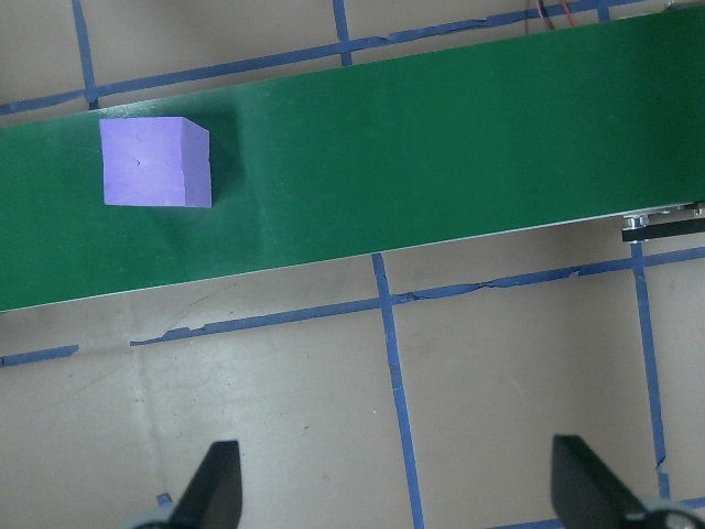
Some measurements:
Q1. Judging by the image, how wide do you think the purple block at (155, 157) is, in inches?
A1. 3.0 in

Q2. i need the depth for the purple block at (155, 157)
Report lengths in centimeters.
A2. 37.5 cm

